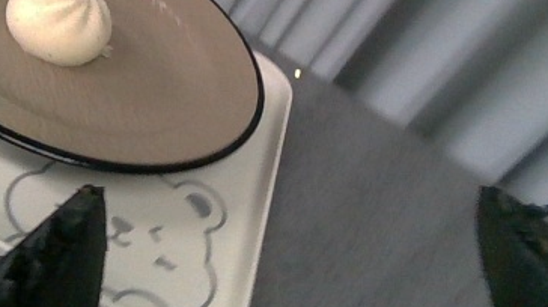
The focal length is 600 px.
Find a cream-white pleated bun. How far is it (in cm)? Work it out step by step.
Location: (59, 20)
Edge pixels: (6, 21), (110, 21)
Size in pixels = 110 - 6 = 104 px
Physical size ≈ 5.6 cm
Distance = focal length · physical size / size in pixels = 600 · 5.6 / 104 = 32.3 cm
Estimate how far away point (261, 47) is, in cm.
54.4
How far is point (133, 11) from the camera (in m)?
0.413
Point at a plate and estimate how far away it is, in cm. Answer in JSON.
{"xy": [173, 100], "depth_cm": 36.2}
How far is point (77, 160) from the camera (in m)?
0.272
